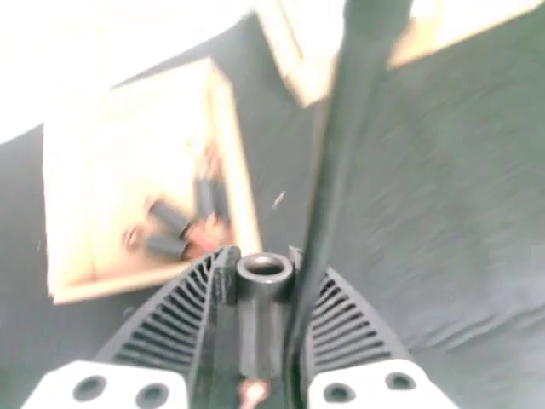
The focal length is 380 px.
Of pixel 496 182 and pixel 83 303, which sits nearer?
pixel 496 182

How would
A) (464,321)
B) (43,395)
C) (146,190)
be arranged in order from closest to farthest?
(43,395) < (464,321) < (146,190)

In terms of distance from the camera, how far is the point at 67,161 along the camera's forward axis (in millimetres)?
328

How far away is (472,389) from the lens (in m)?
0.235

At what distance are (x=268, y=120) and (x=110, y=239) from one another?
0.564 ft

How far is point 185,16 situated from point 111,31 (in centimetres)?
6.3

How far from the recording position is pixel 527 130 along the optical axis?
0.244 m

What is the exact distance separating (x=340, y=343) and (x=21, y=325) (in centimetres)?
37.9

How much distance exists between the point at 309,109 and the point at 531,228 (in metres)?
0.169

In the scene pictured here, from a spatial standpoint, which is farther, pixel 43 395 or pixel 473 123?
pixel 473 123

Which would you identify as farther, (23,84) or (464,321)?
(23,84)

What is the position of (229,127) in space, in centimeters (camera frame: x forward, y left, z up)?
(31.1, 4.3, 6.3)

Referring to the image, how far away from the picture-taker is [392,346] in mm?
86

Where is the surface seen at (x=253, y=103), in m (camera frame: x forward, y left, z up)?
(0.310, 0.024, 0.082)

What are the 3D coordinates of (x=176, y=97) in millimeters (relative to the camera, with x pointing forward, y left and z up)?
(319, 88, 89)

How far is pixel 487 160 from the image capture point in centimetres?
25.0

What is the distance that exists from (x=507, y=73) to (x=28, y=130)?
425 mm

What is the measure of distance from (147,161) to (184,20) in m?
0.126

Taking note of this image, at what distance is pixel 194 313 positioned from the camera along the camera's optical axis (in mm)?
97

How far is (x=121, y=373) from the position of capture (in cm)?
7.5

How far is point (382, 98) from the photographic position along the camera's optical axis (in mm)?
277

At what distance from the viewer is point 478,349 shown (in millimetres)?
237

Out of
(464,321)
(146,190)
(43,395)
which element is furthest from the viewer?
(146,190)
